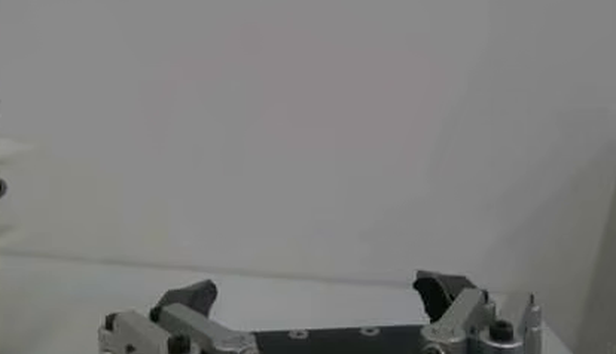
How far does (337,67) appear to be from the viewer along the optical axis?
0.56 meters

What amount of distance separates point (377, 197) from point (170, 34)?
12.39 inches

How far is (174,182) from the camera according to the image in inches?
24.28

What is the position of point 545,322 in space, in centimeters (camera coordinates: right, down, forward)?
(29.0, 17.7, 60.8)

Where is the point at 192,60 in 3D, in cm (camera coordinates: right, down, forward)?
(-13.9, -14.0, 58.1)

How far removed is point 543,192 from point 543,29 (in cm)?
18.3

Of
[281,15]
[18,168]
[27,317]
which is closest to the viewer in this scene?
[27,317]

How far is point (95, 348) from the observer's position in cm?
43.6

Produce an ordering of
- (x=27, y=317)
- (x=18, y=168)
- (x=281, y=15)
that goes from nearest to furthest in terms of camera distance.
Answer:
(x=27, y=317), (x=281, y=15), (x=18, y=168)

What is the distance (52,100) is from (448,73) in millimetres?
487

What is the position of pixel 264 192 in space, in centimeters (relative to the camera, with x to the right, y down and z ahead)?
(-5.5, 1.9, 60.7)

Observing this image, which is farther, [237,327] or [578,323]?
[578,323]

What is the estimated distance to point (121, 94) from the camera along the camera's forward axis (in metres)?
0.60

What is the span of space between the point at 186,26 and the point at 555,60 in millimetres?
418

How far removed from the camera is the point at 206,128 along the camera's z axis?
59.8cm

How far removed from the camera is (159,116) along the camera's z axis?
601 mm

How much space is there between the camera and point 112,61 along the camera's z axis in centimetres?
59.3

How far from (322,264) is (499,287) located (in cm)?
21.6

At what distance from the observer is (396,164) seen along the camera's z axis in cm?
58.3

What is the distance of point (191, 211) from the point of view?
2.042 ft

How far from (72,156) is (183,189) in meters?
0.15

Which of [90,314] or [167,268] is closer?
[90,314]

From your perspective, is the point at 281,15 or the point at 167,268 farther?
the point at 167,268
